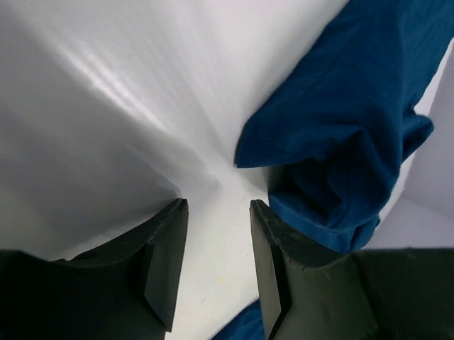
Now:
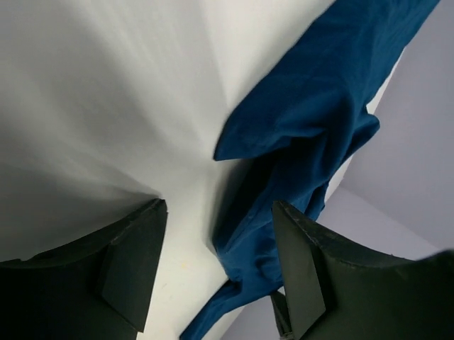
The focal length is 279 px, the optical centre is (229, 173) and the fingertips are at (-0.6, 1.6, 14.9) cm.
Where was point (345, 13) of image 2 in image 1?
[358, 7]
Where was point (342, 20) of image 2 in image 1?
[355, 15]
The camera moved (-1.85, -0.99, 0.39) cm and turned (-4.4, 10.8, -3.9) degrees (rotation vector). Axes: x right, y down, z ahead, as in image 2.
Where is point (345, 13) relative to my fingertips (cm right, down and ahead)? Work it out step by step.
In image 1: (358, 7)
Lens distortion: small
With the camera's turn undone = (358, 7) rotated by (4.4, -10.8, 3.9) degrees = (314, -3)
Parallax in x = 314 - 345 = -31 px
Pixels from centre = 314 - 229 = 85 px
Depth = (focal length * move right - pixels from centre * move ahead) / parallax = (279 * (-1.85) - 85 * 0.39) / (-31) = (-516.15 - 33.15) / (-31) = -549.3 / (-31) = 17.7 cm
Right of the camera: about 7.5 cm
Down from the camera: about -10.3 cm
From the fingertips = (right, down, depth) - fingertips = (7.5, -10.3, 17.7) - (-0.6, 1.6, 14.9) = (8.1, -11.9, 2.8) cm
Is that point where the fingertips would close? no
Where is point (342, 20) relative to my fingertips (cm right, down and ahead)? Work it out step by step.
In image 1: (355, 15)
Lens distortion: small
With the camera's turn undone = (355, 15) rotated by (4.4, -10.8, 3.9) degrees = (311, 5)
Parallax in x = 311 - 342 = -31 px
Pixels from centre = 311 - 229 = 82 px
Depth = (focal length * move right - pixels from centre * move ahead) / parallax = (279 * (-1.85) - 82 * 0.39) / (-31) = (-516.15 - 31.98) / (-31) = -548.13 / (-31) = 17.7 cm
Right of the camera: about 7.3 cm
Down from the camera: about -9.9 cm
From the fingertips = (right, down, depth) - fingertips = (7.3, -9.9, 17.7) - (-0.6, 1.6, 14.9) = (7.9, -11.5, 2.8) cm
Is that point where the fingertips would close? no
